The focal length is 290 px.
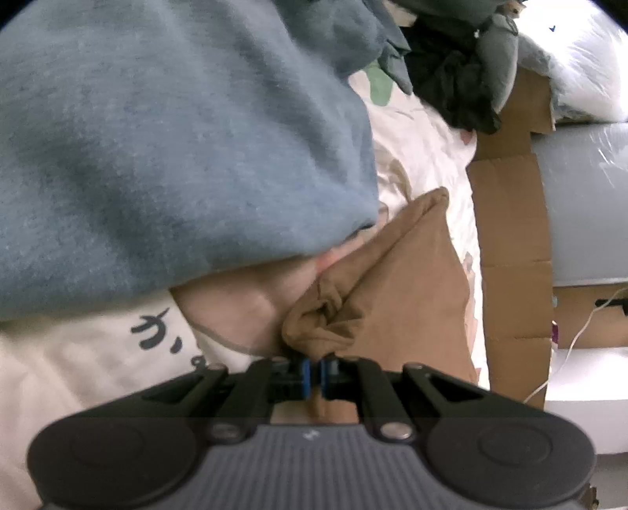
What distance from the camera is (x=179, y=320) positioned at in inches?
4.35

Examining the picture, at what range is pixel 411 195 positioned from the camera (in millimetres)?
283

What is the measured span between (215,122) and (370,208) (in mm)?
124

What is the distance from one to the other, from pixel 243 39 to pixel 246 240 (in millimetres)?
86

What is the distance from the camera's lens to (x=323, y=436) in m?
0.057

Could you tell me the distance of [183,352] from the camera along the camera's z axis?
111 mm

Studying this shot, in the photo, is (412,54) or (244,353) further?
(412,54)

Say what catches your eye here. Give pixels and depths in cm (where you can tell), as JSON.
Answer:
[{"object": "blue fleece garment", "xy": [176, 137], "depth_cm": 7.5}, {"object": "cream printed bedsheet", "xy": [424, 157], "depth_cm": 32.4}, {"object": "tan sheer garment", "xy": [396, 282]}]

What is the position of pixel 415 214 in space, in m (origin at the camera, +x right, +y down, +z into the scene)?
(0.098, -0.061, 0.262)

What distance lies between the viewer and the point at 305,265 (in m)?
0.160

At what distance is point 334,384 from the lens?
104 mm

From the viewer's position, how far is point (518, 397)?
0.643 m

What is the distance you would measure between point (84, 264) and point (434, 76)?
47.5 cm

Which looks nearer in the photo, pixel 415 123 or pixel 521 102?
pixel 415 123

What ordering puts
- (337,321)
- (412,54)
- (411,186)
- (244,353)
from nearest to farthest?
(244,353), (337,321), (411,186), (412,54)

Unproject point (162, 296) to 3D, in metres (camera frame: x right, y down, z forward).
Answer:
(-0.059, 0.007, 0.104)

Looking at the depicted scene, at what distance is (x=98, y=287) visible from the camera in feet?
0.229

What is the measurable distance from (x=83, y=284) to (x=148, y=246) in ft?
0.078
